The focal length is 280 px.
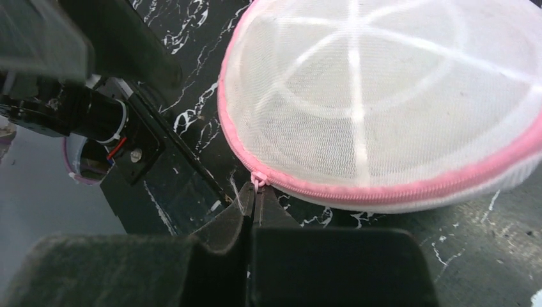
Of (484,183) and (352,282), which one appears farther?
(484,183)

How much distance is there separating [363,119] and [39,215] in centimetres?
52.8

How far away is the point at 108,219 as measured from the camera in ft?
1.181

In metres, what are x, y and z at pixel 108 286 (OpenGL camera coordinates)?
(-0.018, -0.014, -0.030)

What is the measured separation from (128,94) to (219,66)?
0.538 ft

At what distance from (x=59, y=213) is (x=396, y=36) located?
495mm

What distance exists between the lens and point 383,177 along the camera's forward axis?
0.342 feet

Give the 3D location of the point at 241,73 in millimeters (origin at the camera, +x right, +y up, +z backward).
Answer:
(-16, 44, -148)

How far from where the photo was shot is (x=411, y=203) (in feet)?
0.324

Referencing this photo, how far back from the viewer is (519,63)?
0.331 ft

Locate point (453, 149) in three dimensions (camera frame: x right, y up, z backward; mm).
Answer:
(64, 2, -97)

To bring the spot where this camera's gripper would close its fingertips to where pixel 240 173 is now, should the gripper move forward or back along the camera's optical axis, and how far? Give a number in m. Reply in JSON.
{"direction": "forward", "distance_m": 0.138}

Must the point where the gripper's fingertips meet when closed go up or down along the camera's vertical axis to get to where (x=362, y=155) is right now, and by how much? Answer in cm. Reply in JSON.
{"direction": "up", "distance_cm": 1.8}

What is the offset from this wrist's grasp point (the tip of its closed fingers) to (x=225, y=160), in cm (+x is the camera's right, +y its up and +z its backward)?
(-4.2, 1.3, -15.1)

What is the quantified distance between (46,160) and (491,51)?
59.5 centimetres

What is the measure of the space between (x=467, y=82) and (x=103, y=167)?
1.406 ft

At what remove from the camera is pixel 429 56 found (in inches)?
4.38

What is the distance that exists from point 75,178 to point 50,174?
0.259 feet

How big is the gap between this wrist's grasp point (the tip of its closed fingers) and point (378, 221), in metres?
0.121

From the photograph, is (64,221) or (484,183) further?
(64,221)

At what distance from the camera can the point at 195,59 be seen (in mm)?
364

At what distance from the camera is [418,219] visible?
20.7cm

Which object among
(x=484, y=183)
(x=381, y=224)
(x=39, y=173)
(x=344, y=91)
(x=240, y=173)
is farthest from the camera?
(x=39, y=173)

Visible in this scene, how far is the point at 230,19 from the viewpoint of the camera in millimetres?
355

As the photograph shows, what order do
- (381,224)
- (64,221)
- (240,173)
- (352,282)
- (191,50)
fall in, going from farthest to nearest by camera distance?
(64,221) → (191,50) → (240,173) → (381,224) → (352,282)

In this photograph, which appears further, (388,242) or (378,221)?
(378,221)

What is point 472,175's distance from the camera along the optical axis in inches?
3.62
